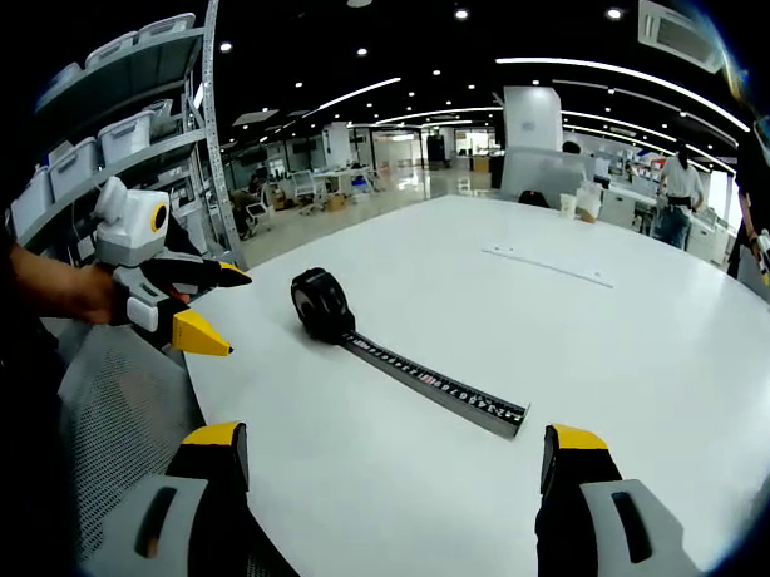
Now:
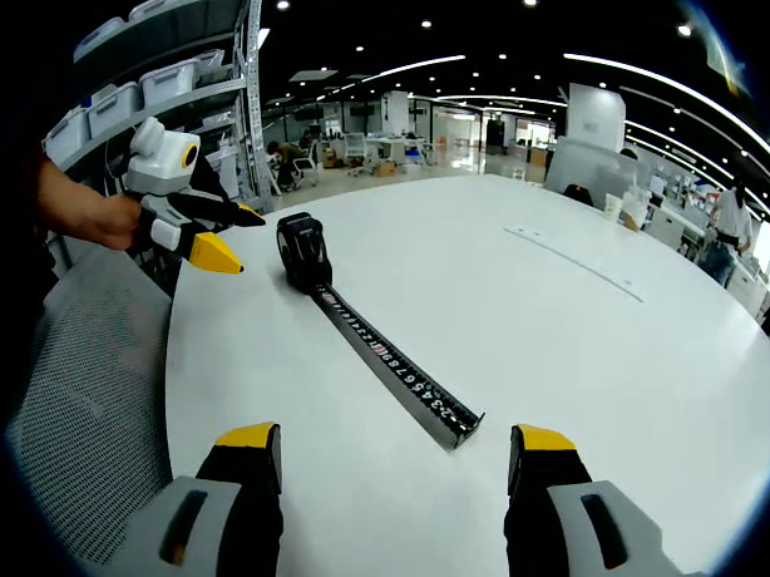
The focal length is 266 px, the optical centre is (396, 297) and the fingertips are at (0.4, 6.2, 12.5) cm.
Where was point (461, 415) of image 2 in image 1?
[512, 411]
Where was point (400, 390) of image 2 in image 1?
[458, 407]
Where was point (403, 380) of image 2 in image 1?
[459, 398]
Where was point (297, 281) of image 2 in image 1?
[323, 335]
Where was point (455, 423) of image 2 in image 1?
[510, 417]
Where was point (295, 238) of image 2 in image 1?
[319, 295]
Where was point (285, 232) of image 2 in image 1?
[306, 290]
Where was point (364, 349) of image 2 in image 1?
[414, 382]
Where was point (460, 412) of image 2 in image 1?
[510, 408]
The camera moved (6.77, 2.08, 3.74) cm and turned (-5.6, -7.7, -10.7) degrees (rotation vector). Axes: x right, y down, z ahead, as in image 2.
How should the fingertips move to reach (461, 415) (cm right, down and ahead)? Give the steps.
In image 1: (512, 411)
Lens distortion: too large to triangulate
Estimated depth ≈ 16.7 cm
Right of the camera ≈ 4.5 cm
Down from the camera ≈ 8.2 cm
From the fingertips = (right, down, depth) - fingertips = (4.5, 8.2, 16.7) - (0.4, 6.2, 12.5) = (4.1, 2.0, 4.2) cm
Between the fingers? no
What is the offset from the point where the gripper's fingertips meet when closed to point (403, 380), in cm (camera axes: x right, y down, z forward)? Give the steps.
In image 1: (459, 398)
Lens distortion: small
Without the rotation = (459, 398) rotated by (5.6, 7.7, 10.7) degrees = (477, 386)
Shift in x = 477 - 403 = 74 px
Pixels from centre = 477 - 396 = 81 px
Depth = (focal length * move right - pixels from centre * move ahead) / shift = (266 * 6.77 - 81 * 3.74) / 74 = (1800.82 - 302.94) / 74 = 1497.88 / 74 = 20.2 cm
Right of the camera ≈ 0.5 cm
Down from the camera ≈ 6.6 cm
From the fingertips = (right, down, depth) - fingertips = (0.5, 6.6, 20.2) - (0.4, 6.2, 12.5) = (0.1, 0.4, 7.7) cm
Between the fingers? no
